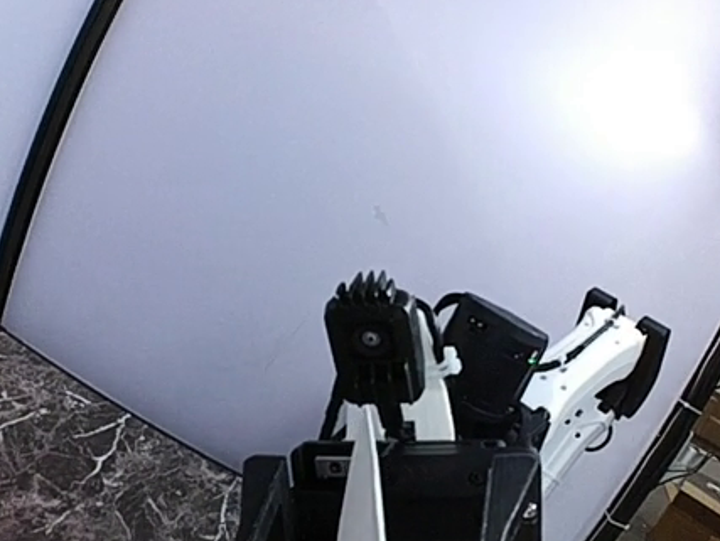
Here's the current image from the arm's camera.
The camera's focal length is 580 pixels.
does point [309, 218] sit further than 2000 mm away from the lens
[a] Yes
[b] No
b
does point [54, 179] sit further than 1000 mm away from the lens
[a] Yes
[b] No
b
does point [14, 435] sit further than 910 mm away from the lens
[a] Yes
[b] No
b
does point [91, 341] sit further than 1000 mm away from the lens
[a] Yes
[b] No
b
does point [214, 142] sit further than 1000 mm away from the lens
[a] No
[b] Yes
a
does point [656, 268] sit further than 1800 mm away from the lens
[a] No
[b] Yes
a
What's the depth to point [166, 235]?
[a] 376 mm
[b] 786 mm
b
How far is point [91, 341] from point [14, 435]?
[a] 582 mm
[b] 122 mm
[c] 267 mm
c
